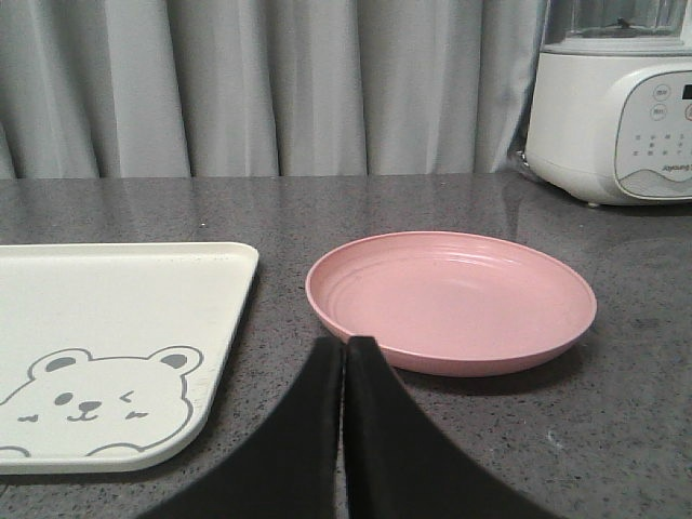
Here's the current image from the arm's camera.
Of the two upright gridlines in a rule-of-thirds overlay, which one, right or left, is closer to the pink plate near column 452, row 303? right
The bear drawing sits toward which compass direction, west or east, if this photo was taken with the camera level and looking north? west
